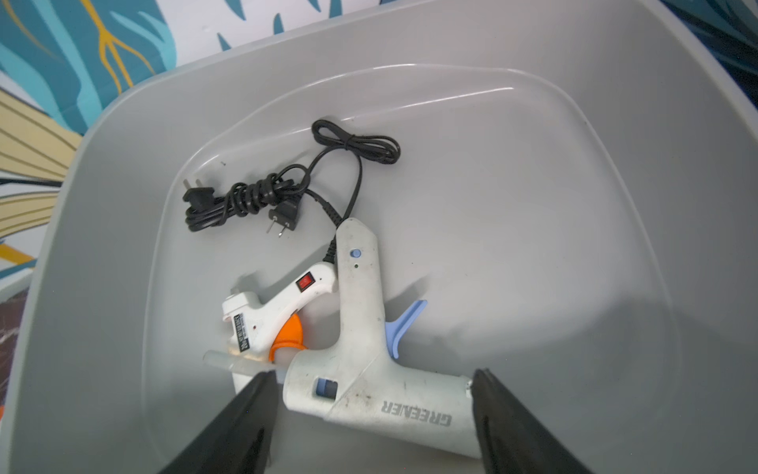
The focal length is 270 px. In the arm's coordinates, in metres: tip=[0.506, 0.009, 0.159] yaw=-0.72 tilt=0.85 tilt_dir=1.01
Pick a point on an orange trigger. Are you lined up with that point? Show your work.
Orange trigger: at (291, 332)
Going straight down, the gripper lands at: (398, 364)
Gap right in the image ≈ -0.093 m
Gap up in the image ≈ 0.021 m
Image right, in the arm's axes = (cos(yaw), sin(yaw)) = (cos(-0.72), sin(-0.72)) = (0.752, -0.659)
Image up, in the arm's axes = (-sin(yaw), cos(yaw)) = (0.659, 0.752)
Move = gap right × image right + gap up × image up = -0.093 × (0.752, -0.659) + 0.021 × (0.659, 0.752) = (-0.056, 0.077) m
Target = tip + move = (0.506, 0.009) + (-0.056, 0.077) = (0.450, 0.086) m
Distance to move = √((-0.056)² + 0.077²) = 0.095 m
Lined up (within 0.02 m)? 0.095 ≥ 0.02, so no
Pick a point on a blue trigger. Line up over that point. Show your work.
Blue trigger: at (395, 333)
Going straight down, the gripper lands at: (398, 364)
Gap right in the image ≈ -0.003 m
Gap up in the image ≈ 0.020 m
Image right, in the arm's axes = (cos(yaw), sin(yaw)) = (cos(-0.72), sin(-0.72)) = (0.752, -0.659)
Image up, in the arm's axes = (-sin(yaw), cos(yaw)) = (0.659, 0.752)
Move = gap right × image right + gap up × image up = -0.003 × (0.752, -0.659) + 0.020 × (0.659, 0.752) = (0.011, 0.017) m
Target = tip + move = (0.506, 0.009) + (0.011, 0.017) = (0.517, 0.026) m
Distance to move = √(0.011² + 0.017²) = 0.02025 m
Lined up before moving (within 0.02 m)? 0.02025 ≥ 0.02, so no
